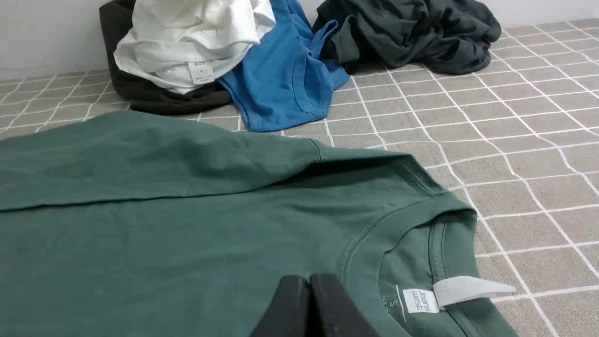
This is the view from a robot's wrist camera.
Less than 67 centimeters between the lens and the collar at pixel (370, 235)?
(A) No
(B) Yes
(B) Yes
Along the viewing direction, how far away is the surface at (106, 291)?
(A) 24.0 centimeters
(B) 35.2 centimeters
(B) 35.2 centimeters
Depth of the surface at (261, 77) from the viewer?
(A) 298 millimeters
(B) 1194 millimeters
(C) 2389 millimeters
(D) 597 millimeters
(D) 597 millimeters
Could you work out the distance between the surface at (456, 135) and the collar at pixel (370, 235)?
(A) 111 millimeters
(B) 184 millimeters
(B) 184 millimeters
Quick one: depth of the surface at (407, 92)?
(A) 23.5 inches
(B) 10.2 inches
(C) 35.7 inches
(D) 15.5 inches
(A) 23.5 inches
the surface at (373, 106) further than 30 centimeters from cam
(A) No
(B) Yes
(B) Yes
